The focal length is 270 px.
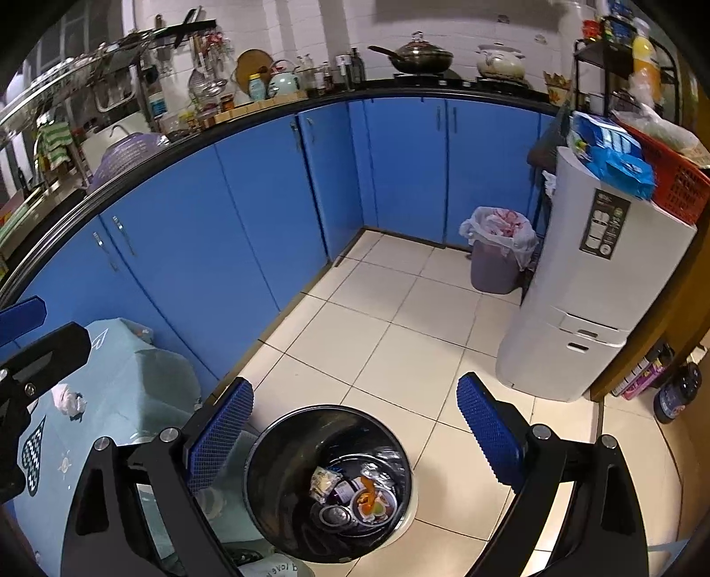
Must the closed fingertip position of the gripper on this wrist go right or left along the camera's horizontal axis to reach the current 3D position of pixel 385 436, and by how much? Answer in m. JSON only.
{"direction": "right", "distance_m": 0.040}

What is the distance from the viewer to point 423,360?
2.979ft

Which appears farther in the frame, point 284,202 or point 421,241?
point 421,241

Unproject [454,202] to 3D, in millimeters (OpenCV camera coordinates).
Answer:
(451, -449, 1122)

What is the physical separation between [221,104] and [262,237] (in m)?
0.77

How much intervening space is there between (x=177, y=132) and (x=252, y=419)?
1164 millimetres

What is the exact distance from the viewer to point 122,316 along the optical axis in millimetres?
508

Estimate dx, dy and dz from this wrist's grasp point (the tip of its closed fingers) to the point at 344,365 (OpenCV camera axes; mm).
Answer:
(-35, 184, 807)

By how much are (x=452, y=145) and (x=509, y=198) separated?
32.6 centimetres

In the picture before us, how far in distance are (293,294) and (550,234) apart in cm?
96.2

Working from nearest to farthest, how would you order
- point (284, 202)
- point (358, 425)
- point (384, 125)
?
point (358, 425) < point (284, 202) < point (384, 125)

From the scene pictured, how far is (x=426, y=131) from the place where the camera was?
948 mm

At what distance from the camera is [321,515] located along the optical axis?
40.5cm

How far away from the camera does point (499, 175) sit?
3.018 ft

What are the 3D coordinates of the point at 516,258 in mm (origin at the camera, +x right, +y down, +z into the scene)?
(618, -163, 901)

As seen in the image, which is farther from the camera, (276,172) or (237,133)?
(276,172)

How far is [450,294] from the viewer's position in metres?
1.11

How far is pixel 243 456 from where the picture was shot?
0.38 m

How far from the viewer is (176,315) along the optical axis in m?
0.67

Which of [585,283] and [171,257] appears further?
[171,257]

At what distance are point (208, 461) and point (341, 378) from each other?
33.74 inches

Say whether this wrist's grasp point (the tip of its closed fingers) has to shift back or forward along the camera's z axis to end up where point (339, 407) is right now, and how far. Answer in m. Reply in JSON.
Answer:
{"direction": "forward", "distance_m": 0.224}

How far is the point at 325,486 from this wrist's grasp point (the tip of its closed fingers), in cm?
44.1

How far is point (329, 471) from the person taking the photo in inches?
18.14

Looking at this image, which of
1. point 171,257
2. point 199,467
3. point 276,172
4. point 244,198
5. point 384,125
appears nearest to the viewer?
point 199,467

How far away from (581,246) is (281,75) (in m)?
1.44

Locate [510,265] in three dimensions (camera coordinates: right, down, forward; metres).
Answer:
(0.608, -0.141, 0.938)
